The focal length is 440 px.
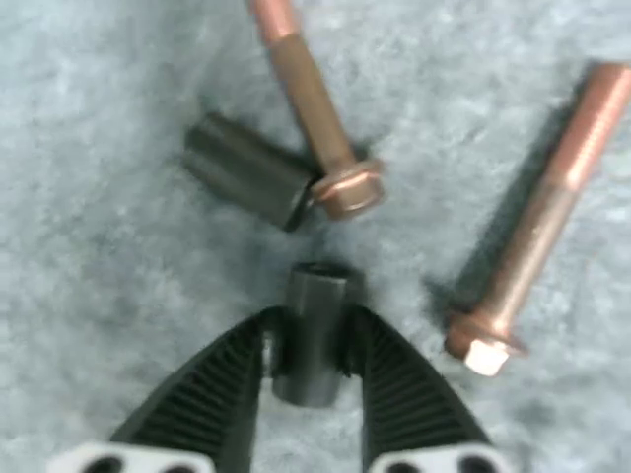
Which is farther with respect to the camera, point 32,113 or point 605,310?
point 32,113

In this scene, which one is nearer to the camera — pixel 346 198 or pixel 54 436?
pixel 346 198

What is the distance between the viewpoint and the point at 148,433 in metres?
0.079

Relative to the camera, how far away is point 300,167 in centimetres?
10.8

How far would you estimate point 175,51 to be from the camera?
0.418 ft

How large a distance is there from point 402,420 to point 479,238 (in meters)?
0.048

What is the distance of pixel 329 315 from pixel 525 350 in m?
0.048

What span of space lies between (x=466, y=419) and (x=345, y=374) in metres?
0.036

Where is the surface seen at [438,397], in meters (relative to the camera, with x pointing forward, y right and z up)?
(0.089, 0.022, -0.032)

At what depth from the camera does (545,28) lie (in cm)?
10.4

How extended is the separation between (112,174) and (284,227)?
0.201 ft

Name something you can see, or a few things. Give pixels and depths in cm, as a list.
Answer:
- nearby bolt (314, 107): 10.9 cm
- sleeve (318, 296): 10.4 cm

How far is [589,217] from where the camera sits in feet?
0.341

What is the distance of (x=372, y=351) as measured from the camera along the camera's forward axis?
10.3cm

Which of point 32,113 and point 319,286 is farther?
point 32,113

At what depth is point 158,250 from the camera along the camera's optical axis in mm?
132

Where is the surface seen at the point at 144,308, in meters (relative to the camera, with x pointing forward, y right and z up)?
(0.135, -0.056, -0.022)

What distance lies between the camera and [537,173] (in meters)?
0.106
